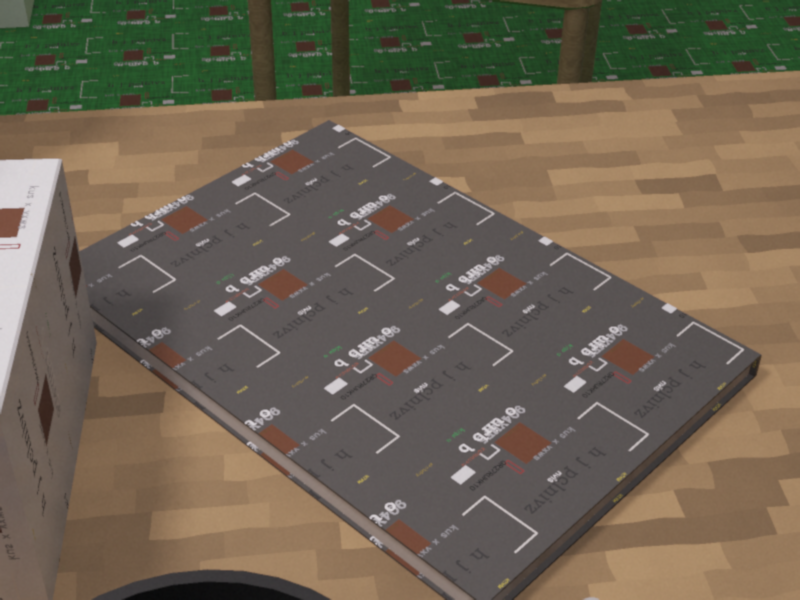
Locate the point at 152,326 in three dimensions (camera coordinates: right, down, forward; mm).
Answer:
(-86, 9, 441)

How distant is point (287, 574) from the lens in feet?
1.225

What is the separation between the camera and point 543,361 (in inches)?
16.90

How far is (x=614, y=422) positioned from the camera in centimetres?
40.8

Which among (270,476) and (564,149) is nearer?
(270,476)

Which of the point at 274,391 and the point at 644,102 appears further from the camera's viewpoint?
the point at 644,102

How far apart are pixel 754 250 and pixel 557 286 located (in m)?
0.090

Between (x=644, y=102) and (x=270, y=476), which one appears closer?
(x=270, y=476)

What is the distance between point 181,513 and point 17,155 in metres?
0.218

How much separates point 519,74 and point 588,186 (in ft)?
5.554

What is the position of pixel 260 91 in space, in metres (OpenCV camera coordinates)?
(-0.175, -0.262, 1.601)

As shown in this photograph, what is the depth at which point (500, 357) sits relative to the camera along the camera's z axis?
43.0 cm

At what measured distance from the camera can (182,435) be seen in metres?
0.416

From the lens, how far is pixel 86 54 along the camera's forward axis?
2.216 meters

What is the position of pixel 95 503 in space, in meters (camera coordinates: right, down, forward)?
(-0.094, 0.063, 0.393)

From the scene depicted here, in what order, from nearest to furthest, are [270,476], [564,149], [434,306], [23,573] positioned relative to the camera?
[23,573]
[270,476]
[434,306]
[564,149]

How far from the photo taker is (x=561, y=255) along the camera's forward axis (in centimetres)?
47.4

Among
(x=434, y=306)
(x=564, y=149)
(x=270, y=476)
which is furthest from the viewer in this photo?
(x=564, y=149)

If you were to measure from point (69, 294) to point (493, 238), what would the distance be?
0.162m

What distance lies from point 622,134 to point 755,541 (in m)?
0.226

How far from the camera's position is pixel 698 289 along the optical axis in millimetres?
477

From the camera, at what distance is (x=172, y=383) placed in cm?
43.3

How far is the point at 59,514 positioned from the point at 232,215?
15.3cm
